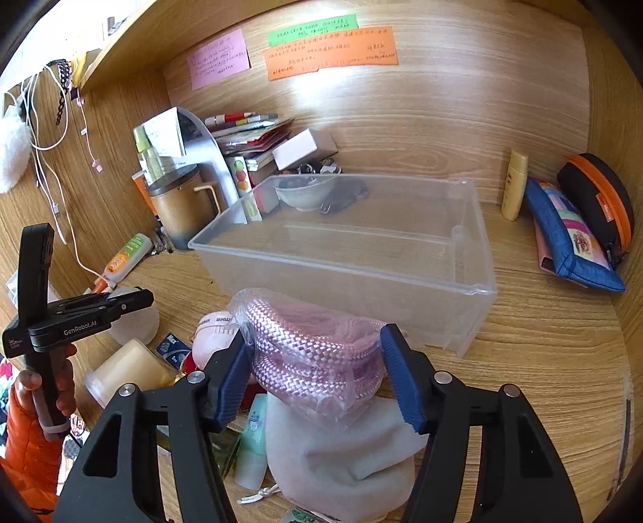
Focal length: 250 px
### The spot at (453,232) is less than 6 in from camera, true? Write 1 for yes and 0 for no.
0

### The spot at (452,269) is less than 7 in from camera, true? Write 1 for yes and 0 for no.
0

### The spot at (345,167) is less than 26 in from camera, true? Write 1 for yes and 0 for no.
1

### The spot at (380,64) is less than 21 in from camera, true? Write 1 for yes and 0 for no.
1

### The spot at (347,172) is less than 7 in from camera, true? Write 1 for yes and 0 for no.
0

### The spot at (428,215) is less than 6.1 in from camera, true? Write 1 for yes and 0 for no.
0

### Give me the range from the camera to the spot at (123,357).
6 in

